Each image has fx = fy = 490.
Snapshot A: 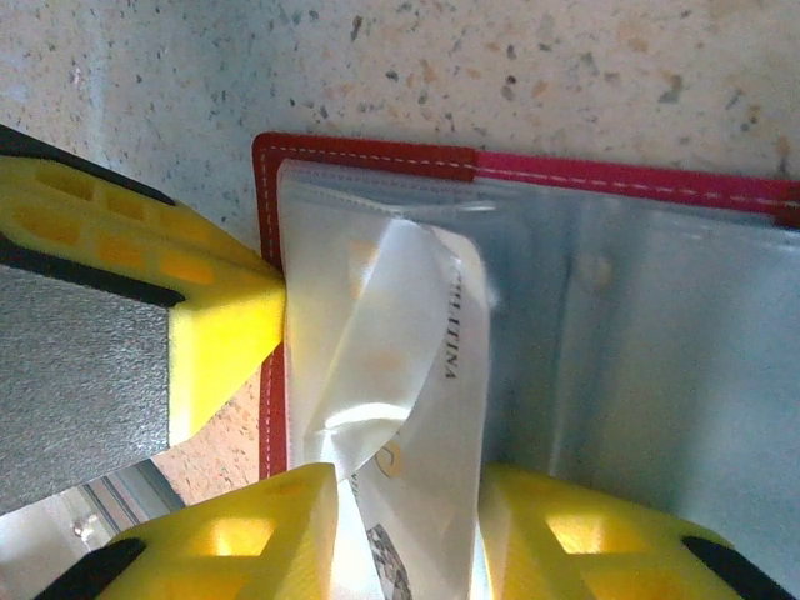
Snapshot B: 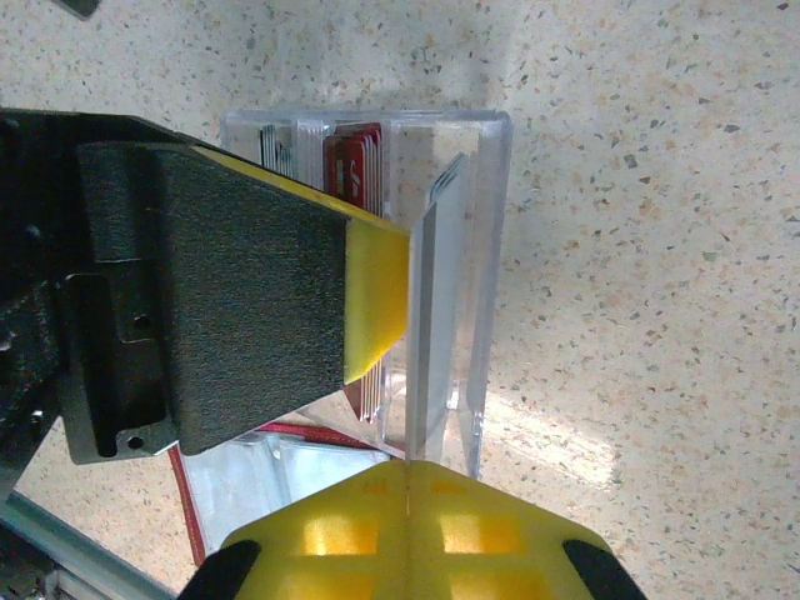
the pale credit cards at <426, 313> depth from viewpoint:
11 cm.
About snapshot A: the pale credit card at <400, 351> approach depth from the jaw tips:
1 cm.
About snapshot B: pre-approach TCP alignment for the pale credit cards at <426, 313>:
Right 0 cm; up 2 cm.
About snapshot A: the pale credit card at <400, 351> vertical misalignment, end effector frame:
Up 2 cm.
